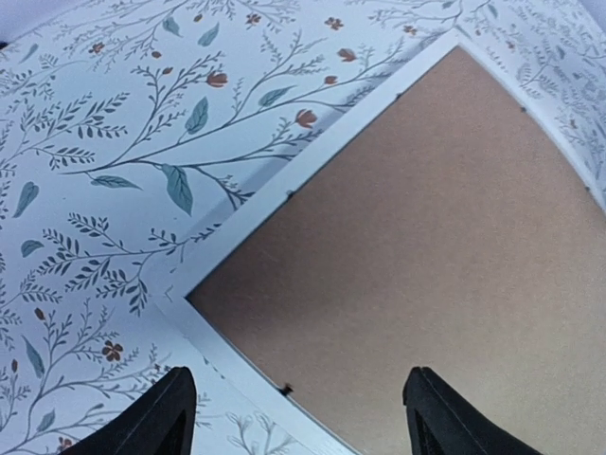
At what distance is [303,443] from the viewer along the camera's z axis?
167 mm

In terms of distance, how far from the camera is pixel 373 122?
22.1 centimetres

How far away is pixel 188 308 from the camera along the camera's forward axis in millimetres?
180

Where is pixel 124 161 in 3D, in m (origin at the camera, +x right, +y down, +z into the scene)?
(-0.121, -0.042, 0.197)

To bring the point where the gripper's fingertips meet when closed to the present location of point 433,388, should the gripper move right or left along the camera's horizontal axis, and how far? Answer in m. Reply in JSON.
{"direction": "right", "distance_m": 0.036}

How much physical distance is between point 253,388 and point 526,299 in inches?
8.27

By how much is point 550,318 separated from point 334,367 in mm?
186

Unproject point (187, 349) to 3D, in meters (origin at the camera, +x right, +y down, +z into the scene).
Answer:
(-0.067, 0.075, 0.174)

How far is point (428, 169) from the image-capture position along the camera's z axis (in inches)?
8.61

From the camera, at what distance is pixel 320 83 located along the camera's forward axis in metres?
0.23

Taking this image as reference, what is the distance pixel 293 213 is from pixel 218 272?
5.8cm

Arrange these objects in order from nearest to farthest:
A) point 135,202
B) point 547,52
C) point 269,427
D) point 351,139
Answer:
point 269,427, point 135,202, point 351,139, point 547,52

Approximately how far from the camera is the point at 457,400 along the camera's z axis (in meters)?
0.07

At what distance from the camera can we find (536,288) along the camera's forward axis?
207 millimetres

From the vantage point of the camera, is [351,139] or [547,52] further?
[547,52]

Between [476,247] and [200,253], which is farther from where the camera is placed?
[476,247]

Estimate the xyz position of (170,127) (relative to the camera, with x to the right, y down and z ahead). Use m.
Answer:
(-0.090, -0.067, 0.206)

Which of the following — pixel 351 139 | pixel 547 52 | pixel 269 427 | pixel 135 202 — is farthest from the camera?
pixel 547 52

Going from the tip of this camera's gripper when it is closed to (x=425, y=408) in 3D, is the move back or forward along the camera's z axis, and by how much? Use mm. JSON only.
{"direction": "back", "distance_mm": 17}

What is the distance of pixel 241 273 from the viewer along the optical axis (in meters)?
0.19

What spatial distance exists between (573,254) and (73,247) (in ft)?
1.31

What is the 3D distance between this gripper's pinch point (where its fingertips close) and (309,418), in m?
0.10

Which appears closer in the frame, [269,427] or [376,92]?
[269,427]

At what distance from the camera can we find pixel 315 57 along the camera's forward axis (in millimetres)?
233

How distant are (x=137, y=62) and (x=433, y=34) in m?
0.27

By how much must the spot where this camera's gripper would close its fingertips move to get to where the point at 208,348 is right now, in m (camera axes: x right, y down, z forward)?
(-0.054, 0.022, 0.082)

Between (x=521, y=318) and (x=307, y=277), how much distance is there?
170 mm
